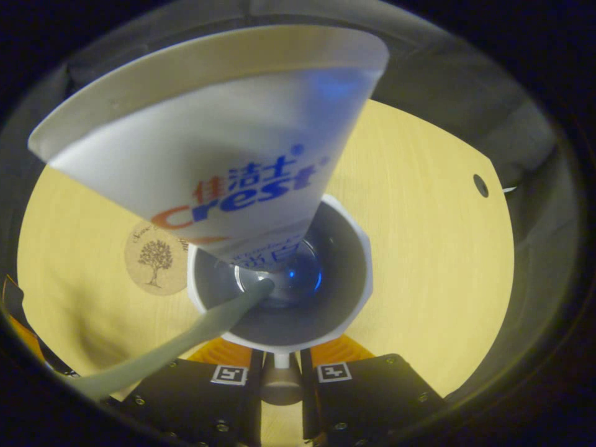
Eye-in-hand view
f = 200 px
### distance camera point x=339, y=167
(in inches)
About 8.5 inches.

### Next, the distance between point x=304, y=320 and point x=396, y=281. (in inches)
About 5.1 inches.

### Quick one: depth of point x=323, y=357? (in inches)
About 2.9 inches.

